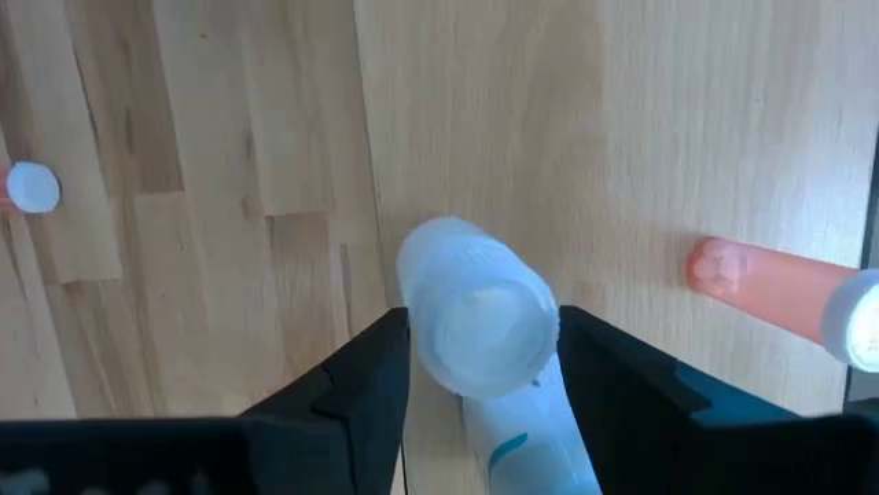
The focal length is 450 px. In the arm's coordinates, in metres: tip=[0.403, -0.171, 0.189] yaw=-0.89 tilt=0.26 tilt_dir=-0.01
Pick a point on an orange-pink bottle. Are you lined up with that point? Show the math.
Orange-pink bottle: pixel (769, 290)
Where the gripper would land: (491, 324)
Offset right in the image ≈ 0.095 m
Offset up in the image ≈ 0.000 m
Image right, in the arm's axes = (cos(yaw), sin(yaw)) = (cos(-0.89), sin(-0.89)) = (0.629, -0.777)
Image up, in the arm's axes = (-sin(yaw), cos(yaw)) = (0.777, 0.629)
Move = offset right × image right + offset up × image up = 0.095 × (0.629, -0.777) + 0.000 × (0.777, 0.629) = (0.060, -0.074) m
Target = tip + move = (0.403, -0.171) + (0.060, -0.074) = (0.463, -0.245) m
Distance to move = √(0.060² + (-0.074)²) = 0.095 m
Lined up (within 0.02 m)? 0.095 ≥ 0.02, so no
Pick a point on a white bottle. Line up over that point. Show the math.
White bottle: pixel (480, 327)
Where the gripper would land: (491, 324)
Offset right in the image ≈ -0.005 m
Offset up in the image ≈ 0.004 m
Image right, in the arm's axes = (cos(yaw), sin(yaw)) = (cos(-0.89), sin(-0.89)) = (0.629, -0.777)
Image up, in the arm's axes = (-sin(yaw), cos(yaw)) = (0.777, 0.629)
Move = offset right × image right + offset up × image up = -0.005 × (0.629, -0.777) + 0.004 × (0.777, 0.629) = (0.000, 0.006) m
Target = tip + move = (0.403, -0.171) + (0.000, 0.006) = (0.403, -0.165) m
Distance to move = √(0.000² + 0.006²) = 0.006 m
Already lined up (within 0.02 m)? 0.006 < 0.02, so yes
